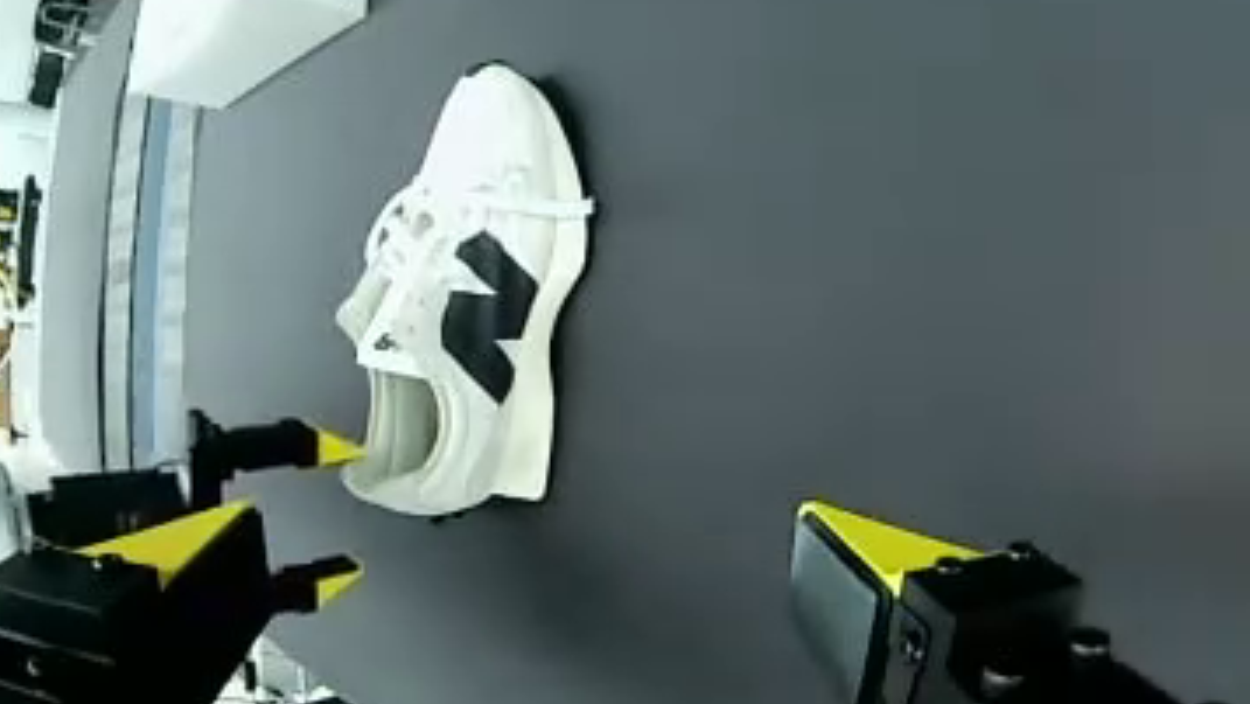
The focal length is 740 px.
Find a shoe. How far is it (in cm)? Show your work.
Pixel: (474, 253)
Edges: (423, 512), (498, 66)
Size in pixels = √((498 - 423)² + (512 - 66)²) = 452 px
Actual size ≈ 28.1 cm
Distance = focal length × actual size / size in pixels = 740 × 28.1 / 452 = 46.0 cm
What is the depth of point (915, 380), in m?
0.309
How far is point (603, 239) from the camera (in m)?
0.452
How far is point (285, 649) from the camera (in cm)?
72.4
